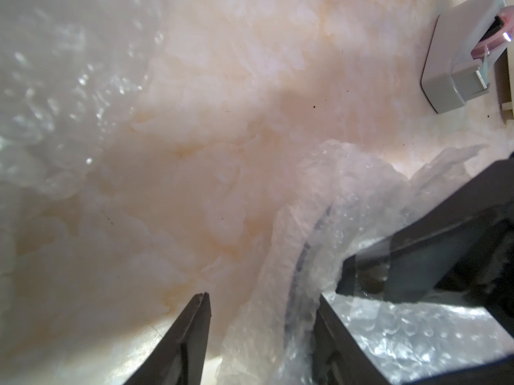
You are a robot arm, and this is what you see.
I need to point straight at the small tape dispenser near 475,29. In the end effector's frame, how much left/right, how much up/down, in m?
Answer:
0.219 m to the right and 0.122 m up
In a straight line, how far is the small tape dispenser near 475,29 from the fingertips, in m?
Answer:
roughly 0.316 m
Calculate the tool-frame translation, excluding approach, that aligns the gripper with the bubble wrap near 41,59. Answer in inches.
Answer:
3.4 in to the left and 3.6 in up
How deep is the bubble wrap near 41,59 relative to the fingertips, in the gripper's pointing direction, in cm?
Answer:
roughly 3.7 cm
